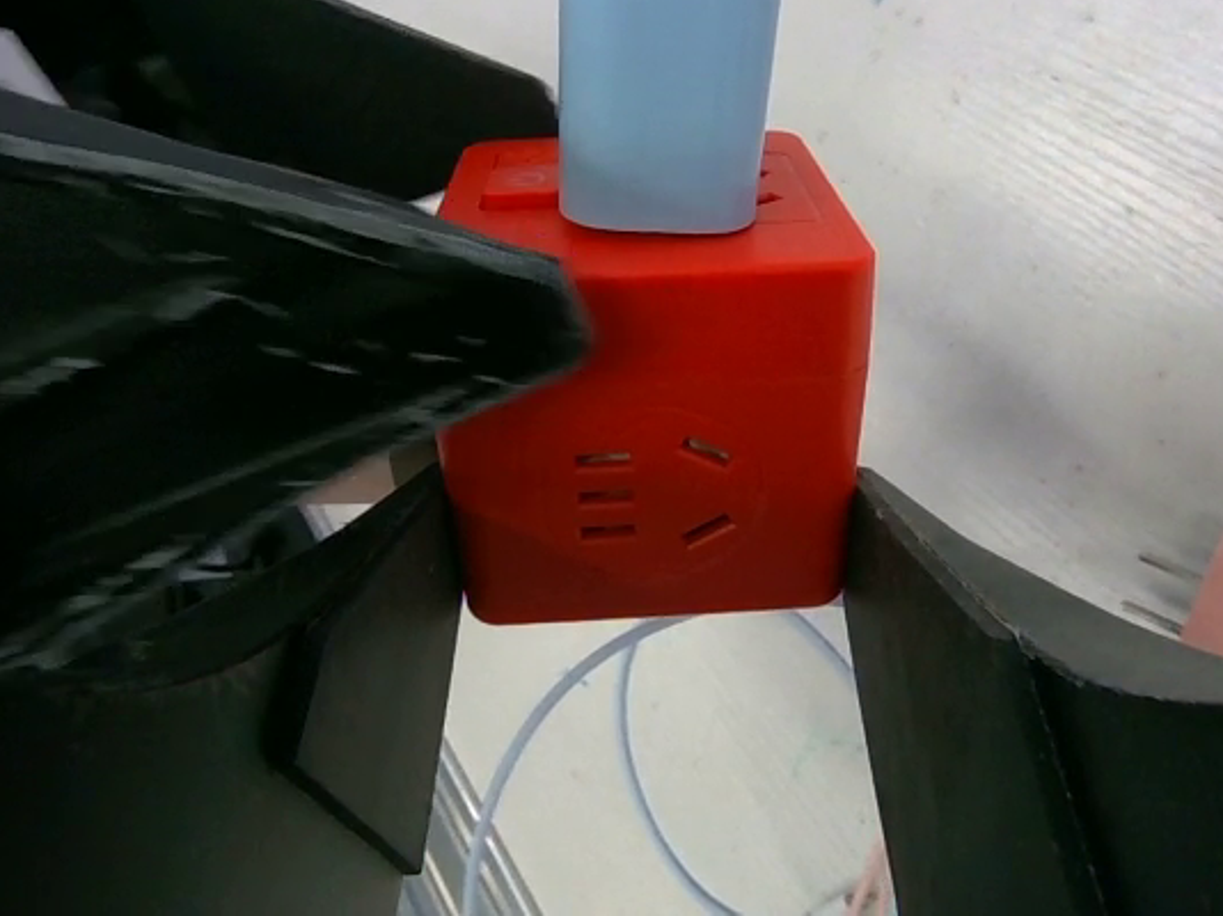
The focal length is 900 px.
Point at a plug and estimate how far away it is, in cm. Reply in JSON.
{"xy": [669, 35], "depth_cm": 10.4}
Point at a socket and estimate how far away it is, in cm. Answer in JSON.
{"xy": [658, 424], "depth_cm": 12.0}
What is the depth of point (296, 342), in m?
0.092
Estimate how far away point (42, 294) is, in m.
0.082
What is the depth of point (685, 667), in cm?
31.6
